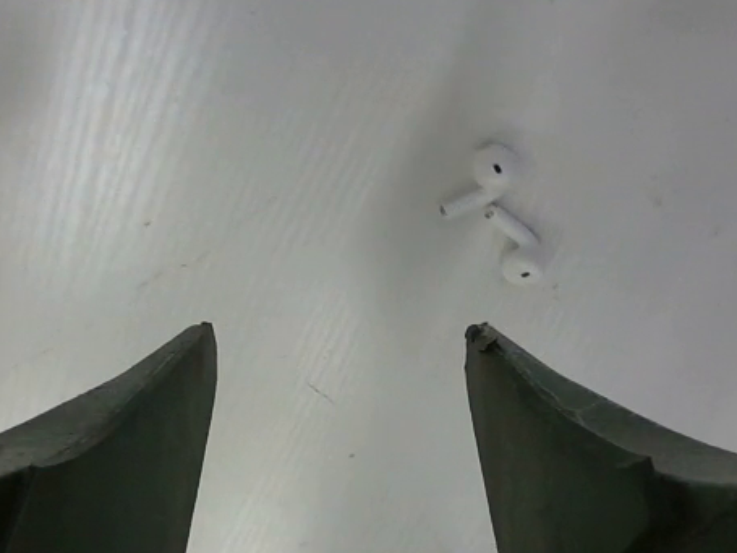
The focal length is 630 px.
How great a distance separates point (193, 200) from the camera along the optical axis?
9.12 inches

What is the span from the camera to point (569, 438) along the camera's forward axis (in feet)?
0.276

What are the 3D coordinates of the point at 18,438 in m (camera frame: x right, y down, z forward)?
(-0.046, 0.021, 0.081)

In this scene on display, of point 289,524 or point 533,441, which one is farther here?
point 289,524

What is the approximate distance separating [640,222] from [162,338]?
0.190 meters

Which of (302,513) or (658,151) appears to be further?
(302,513)

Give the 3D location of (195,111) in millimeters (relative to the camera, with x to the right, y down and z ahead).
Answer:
(-61, -58, 220)

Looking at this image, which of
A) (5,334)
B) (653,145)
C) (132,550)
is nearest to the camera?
(132,550)

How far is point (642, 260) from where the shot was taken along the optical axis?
242mm

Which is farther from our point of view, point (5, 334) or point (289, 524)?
point (289, 524)

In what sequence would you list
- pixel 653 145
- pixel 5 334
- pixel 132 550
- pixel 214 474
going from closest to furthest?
pixel 132 550
pixel 653 145
pixel 5 334
pixel 214 474

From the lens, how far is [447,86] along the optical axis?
0.218m

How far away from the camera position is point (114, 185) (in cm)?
22.9

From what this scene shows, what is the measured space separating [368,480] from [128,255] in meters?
0.139

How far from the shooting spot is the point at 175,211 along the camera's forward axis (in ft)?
0.765

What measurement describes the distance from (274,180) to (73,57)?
81 millimetres

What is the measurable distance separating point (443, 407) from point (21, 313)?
0.175 m

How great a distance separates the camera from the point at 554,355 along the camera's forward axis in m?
0.256

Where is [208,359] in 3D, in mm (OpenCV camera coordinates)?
(-35, 18, 139)

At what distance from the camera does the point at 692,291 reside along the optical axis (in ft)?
0.808

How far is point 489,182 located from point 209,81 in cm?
10.4

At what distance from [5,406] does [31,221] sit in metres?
0.086

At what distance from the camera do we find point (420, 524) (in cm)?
28.7
